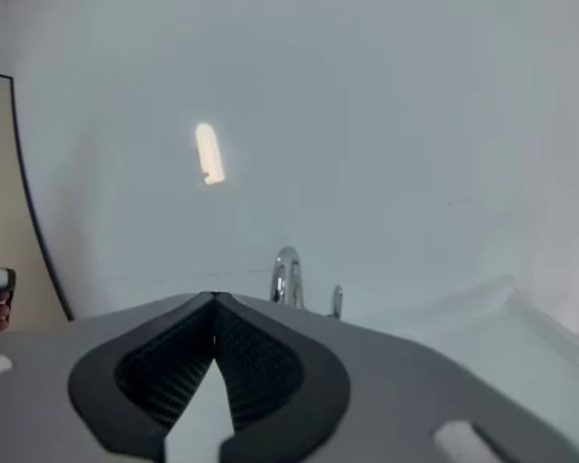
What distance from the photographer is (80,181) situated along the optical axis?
18.41 inches

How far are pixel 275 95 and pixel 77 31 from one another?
0.715 meters

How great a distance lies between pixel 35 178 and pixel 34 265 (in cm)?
31.1

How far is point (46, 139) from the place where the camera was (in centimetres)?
43.1

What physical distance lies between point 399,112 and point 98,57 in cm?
79.2

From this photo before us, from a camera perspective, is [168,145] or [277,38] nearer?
[277,38]

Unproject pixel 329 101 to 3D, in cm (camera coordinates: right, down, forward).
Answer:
(9.1, -25.0, 41.9)

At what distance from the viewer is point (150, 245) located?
0.511 meters

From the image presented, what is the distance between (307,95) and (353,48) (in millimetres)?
144

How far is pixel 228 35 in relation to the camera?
14.72 inches

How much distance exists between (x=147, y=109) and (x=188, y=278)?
43.4cm

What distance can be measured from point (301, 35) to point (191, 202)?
17.35 inches

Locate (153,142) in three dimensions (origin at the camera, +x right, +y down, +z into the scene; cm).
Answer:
(-31.3, -20.1, 44.2)

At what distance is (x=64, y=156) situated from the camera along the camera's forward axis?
0.448 metres

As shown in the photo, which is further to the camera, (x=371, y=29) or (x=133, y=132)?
(x=133, y=132)

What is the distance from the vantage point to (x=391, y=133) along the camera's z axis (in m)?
0.435

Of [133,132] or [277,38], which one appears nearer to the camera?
[277,38]

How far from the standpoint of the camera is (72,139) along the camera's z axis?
1.425 ft

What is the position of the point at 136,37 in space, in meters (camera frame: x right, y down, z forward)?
(-0.369, -0.493, 0.361)

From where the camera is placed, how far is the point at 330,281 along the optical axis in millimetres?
518

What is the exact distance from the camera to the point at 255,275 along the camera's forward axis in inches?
20.29
